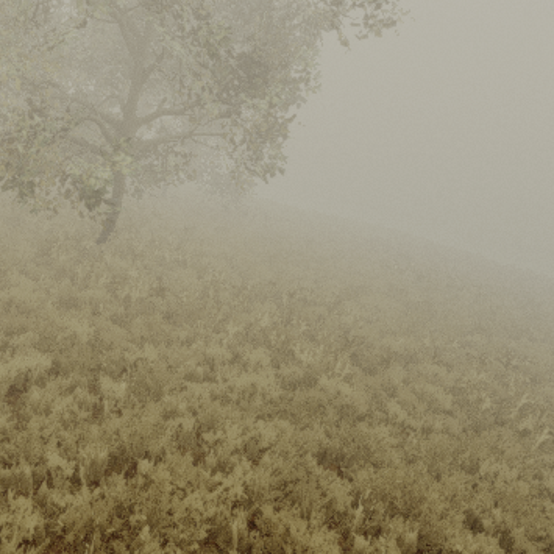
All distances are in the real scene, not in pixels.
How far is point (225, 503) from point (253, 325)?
518 cm

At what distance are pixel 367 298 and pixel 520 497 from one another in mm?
8901

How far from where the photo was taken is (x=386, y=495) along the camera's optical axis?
599 centimetres

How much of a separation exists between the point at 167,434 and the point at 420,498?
3039 millimetres

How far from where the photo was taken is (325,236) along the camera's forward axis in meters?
28.2

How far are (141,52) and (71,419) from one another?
412 inches

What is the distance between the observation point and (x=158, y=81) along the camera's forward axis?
16.4 meters

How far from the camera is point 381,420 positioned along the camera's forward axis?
8433 millimetres

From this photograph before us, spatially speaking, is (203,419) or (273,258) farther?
(273,258)

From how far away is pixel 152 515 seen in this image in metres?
4.57

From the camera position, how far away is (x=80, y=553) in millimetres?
3986

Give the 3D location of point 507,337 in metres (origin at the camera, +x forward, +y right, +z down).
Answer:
(17.31, 7.06, 1.89)

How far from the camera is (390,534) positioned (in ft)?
18.0

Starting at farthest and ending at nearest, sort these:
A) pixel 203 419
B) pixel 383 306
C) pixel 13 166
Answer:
pixel 383 306, pixel 13 166, pixel 203 419

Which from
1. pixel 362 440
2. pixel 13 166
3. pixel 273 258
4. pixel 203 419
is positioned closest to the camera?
pixel 203 419

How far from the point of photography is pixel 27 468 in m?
4.51

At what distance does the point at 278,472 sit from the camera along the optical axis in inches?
233

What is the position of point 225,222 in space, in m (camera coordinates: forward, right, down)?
(23.47, -2.55, -2.59)

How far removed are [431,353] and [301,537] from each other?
8563 mm

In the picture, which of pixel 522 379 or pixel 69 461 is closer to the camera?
pixel 69 461

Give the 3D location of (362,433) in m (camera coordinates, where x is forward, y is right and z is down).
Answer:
(6.94, 1.06, 2.05)

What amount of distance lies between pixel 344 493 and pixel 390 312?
923 cm

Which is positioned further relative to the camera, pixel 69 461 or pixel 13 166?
pixel 13 166
